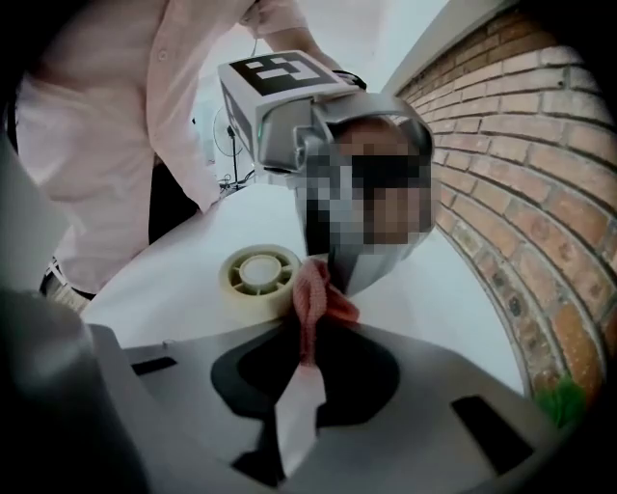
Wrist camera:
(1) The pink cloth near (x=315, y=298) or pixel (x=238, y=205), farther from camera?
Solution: pixel (x=238, y=205)
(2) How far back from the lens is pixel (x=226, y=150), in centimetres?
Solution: 170.9 cm
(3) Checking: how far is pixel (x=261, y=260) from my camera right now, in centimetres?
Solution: 11.6 cm
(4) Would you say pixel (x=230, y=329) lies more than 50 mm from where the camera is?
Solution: yes
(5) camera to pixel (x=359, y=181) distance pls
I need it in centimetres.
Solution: 7.4 cm
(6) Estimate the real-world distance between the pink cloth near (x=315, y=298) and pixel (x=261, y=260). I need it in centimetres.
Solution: 5.7 cm
